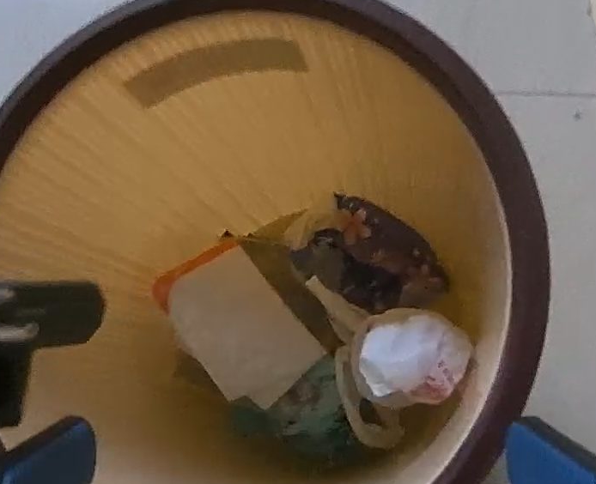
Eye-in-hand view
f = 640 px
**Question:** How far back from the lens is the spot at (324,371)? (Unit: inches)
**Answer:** I'd say 15.7 inches.

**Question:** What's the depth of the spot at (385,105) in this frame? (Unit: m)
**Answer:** The spot at (385,105) sits about 0.293 metres away.

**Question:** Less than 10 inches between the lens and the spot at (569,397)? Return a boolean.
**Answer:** false

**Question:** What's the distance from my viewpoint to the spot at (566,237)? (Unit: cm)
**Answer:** 43.9 centimetres or so.

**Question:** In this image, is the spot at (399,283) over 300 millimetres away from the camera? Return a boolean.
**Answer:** true

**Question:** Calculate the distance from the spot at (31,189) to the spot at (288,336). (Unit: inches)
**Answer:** About 7.4 inches apart.

